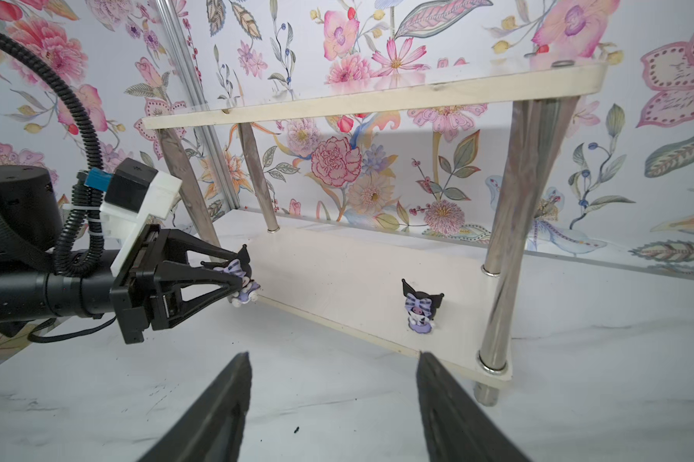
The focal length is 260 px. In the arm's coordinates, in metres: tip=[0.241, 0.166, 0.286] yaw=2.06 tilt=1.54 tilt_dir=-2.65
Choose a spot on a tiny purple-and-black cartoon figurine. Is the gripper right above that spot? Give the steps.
Tiny purple-and-black cartoon figurine: pixel (422, 303)
Where the gripper would land: below the image
Error right in the image ≈ 0.091 m
Error up in the image ≈ 0.168 m
Image right, in the arm's axes = (cos(yaw), sin(yaw)) = (cos(2.06), sin(2.06)) = (-0.470, 0.883)
Image up, in the arm's axes = (-sin(yaw), cos(yaw)) = (-0.883, -0.470)
Move = error right × image right + error up × image up = 0.091 × (-0.470, 0.883) + 0.168 × (-0.883, -0.470) = (-0.191, 0.001) m
New position = tip + move = (0.241, 0.166) + (-0.191, 0.001) = (0.050, 0.167) m
Length of the move = √((-0.191)² + 0.001²) = 0.191 m
Lined up (within 0.02 m)? 0.191 ≥ 0.02, so no
